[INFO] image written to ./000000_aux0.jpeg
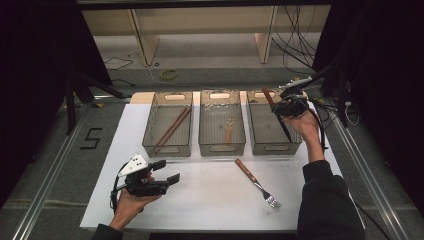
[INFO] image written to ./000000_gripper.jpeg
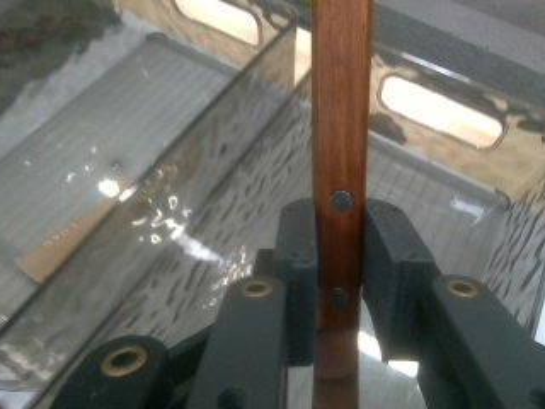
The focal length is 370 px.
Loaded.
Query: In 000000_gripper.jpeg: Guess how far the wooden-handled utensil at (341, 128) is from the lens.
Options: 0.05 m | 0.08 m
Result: 0.08 m
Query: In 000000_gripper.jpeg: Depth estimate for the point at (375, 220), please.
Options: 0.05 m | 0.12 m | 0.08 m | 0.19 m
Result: 0.08 m
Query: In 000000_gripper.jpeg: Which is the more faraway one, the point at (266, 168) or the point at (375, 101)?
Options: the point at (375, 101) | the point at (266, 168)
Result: the point at (375, 101)
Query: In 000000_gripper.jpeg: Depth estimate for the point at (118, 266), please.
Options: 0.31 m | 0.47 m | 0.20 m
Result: 0.20 m
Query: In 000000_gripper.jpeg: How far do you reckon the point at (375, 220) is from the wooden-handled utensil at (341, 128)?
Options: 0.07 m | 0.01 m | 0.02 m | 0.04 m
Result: 0.02 m
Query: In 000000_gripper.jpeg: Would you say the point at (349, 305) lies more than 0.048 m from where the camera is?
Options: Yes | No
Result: Yes
